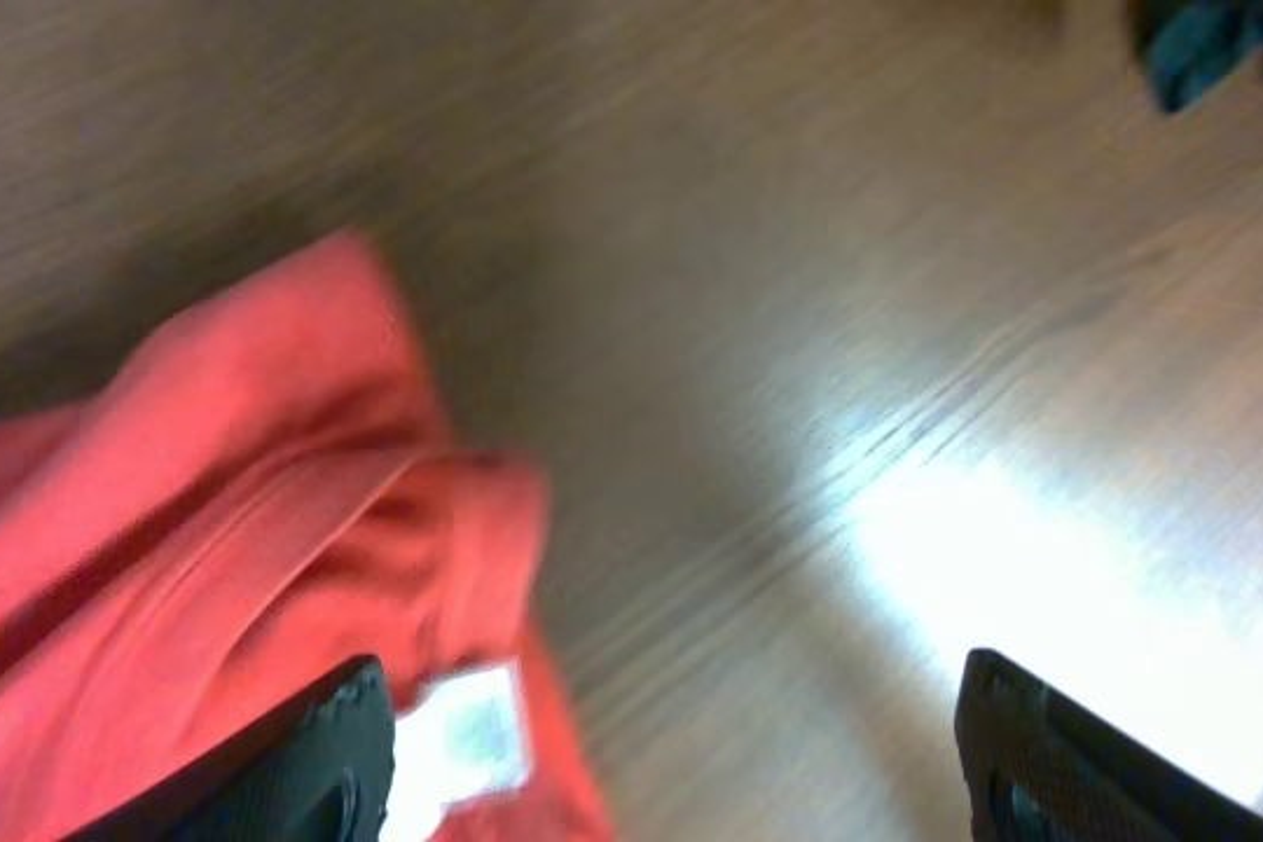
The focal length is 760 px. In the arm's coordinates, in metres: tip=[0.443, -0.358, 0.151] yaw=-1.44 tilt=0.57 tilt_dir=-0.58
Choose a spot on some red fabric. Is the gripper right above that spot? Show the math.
Red fabric: pixel (223, 527)
Spot straight below the gripper: (489, 518)
Offset right in the picture ≈ -0.069 m
Offset up in the picture ≈ 0.003 m
Picture right, in the arm's axes = (cos(yaw), sin(yaw)) = (cos(-1.44), sin(-1.44)) = (0.130, -0.991)
Picture up, in the arm's axes = (-sin(yaw), cos(yaw)) = (0.991, 0.130)
Move = offset right · picture right + offset up · picture up = -0.069 · (0.130, -0.991) + 0.003 · (0.991, 0.130) = (-0.006, 0.069) m
New position = tip + move = (0.443, -0.358) + (-0.006, 0.069) = (0.437, -0.289) m
Distance to move = √((-0.006)² + 0.069²) = 0.069 m
Lined up (within 0.02 m)? 0.069 ≥ 0.02, so no
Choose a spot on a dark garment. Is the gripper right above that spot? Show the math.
Dark garment: pixel (1189, 36)
Spot straight below the gripper: (489, 518)
Offset right in the picture ≈ 0.320 m
Offset up in the picture ≈ 0.207 m
Picture right, in the arm's axes = (cos(yaw), sin(yaw)) = (cos(-1.44), sin(-1.44)) = (0.130, -0.991)
Picture up, in the arm's axes = (-sin(yaw), cos(yaw)) = (0.991, 0.130)
Move = offset right · picture right + offset up · picture up = 0.320 · (0.130, -0.991) + 0.207 · (0.991, 0.130) = (0.247, -0.290) m
New position = tip + move = (0.443, -0.358) + (0.247, -0.290) = (0.690, -0.648) m
Distance to move = √(0.247² + (-0.290)²) = 0.381 m
Lined up (within 0.02 m)? 0.381 ≥ 0.02, so no
